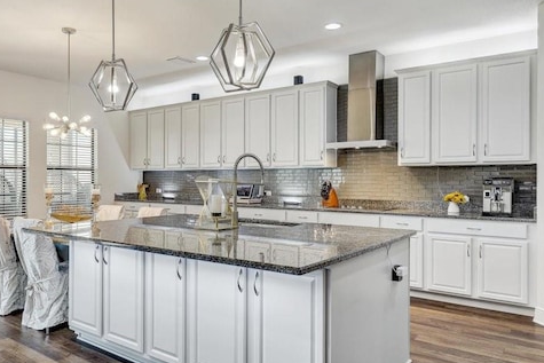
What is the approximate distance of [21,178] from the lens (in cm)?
619

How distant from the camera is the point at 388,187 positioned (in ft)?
17.8

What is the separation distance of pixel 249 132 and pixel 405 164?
7.19ft

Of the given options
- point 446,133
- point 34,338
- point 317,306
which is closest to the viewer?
point 317,306

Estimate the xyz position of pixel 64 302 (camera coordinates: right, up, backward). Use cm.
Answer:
(-175, -103, -366)

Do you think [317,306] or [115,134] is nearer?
[317,306]

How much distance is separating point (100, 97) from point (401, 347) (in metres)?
2.69

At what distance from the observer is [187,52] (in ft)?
17.2

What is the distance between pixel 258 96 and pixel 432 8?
265 cm

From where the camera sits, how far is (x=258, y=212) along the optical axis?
5.86 meters

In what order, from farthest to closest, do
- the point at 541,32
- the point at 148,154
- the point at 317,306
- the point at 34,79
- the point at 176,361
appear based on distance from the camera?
1. the point at 148,154
2. the point at 34,79
3. the point at 541,32
4. the point at 176,361
5. the point at 317,306

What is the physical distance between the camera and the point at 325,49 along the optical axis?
5217 millimetres

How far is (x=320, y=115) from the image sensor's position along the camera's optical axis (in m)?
5.54

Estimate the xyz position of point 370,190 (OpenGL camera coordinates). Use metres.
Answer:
(1.21, -0.11, -5.55)

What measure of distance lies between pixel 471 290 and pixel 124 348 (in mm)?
3258

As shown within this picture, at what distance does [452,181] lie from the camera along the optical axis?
501 cm

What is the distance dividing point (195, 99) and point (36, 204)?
2869 mm

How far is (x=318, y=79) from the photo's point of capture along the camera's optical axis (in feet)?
19.5

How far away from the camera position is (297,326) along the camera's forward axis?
2112 mm

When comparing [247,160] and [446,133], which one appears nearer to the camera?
[446,133]

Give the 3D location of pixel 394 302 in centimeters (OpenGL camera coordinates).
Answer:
(75, -74, -277)

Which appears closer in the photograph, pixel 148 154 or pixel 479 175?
pixel 479 175

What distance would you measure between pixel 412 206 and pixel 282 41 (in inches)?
94.1
